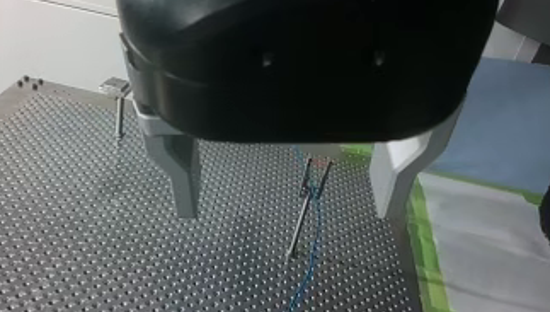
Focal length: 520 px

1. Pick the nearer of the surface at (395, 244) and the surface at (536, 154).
Between the surface at (395, 244) and the surface at (536, 154), the one more in the foreground is the surface at (395, 244).
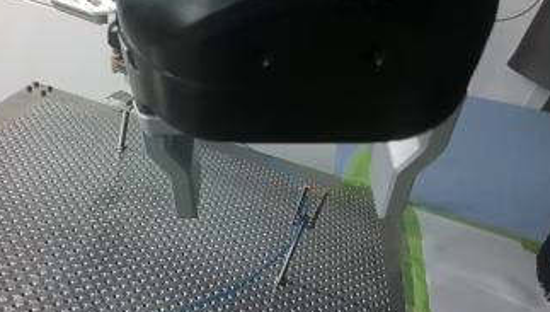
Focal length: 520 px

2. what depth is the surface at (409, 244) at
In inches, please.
In this image, the depth of the surface at (409, 244) is roughly 38.1 inches.
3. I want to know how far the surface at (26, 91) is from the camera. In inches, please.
The image puts the surface at (26, 91) at a depth of 41.5 inches.
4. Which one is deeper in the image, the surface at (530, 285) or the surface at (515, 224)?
Comparing the surface at (515, 224) with the surface at (530, 285), the object at greater depth is the surface at (515, 224).
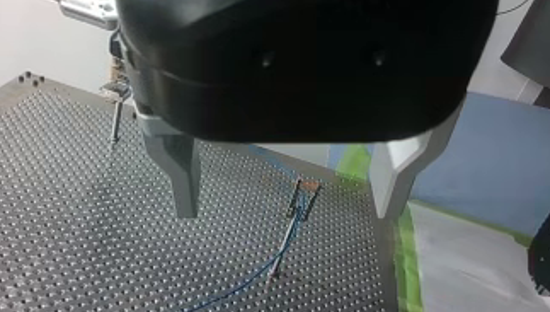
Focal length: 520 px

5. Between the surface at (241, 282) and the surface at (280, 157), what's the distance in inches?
The distance from the surface at (241, 282) to the surface at (280, 157) is 16.3 inches.
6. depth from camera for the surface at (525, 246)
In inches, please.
In camera coordinates, the surface at (525, 246) has a depth of 43.5 inches.
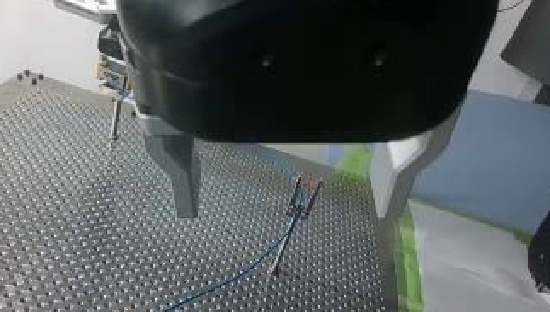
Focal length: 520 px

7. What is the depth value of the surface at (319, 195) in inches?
The distance from the camera to the surface at (319, 195) is 39.4 inches.
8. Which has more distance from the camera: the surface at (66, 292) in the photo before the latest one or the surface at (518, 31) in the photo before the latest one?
Of the surface at (518, 31) in the photo before the latest one and the surface at (66, 292) in the photo before the latest one, the camera is farther from the surface at (518, 31) in the photo before the latest one.
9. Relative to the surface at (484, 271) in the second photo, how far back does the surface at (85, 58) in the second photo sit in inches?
Relative to the surface at (484, 271) in the second photo, the surface at (85, 58) in the second photo is further back by 22.3 inches.
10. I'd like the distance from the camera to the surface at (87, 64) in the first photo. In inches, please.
Relative to the camera, the surface at (87, 64) in the first photo sits at a depth of 60.6 inches.
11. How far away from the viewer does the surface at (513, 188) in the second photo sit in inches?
The surface at (513, 188) in the second photo sits 49.8 inches from the camera.
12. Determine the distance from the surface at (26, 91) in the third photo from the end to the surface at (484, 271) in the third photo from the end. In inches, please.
The real-world distance between the surface at (26, 91) in the third photo from the end and the surface at (484, 271) in the third photo from the end is approximately 38.1 inches.
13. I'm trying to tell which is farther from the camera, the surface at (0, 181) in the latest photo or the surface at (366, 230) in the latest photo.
Of the surface at (0, 181) in the latest photo and the surface at (366, 230) in the latest photo, the more distant from the viewpoint is the surface at (366, 230) in the latest photo.
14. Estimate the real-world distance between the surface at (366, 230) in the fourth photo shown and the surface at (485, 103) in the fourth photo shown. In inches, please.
The surface at (366, 230) in the fourth photo shown and the surface at (485, 103) in the fourth photo shown are 28.7 inches apart.
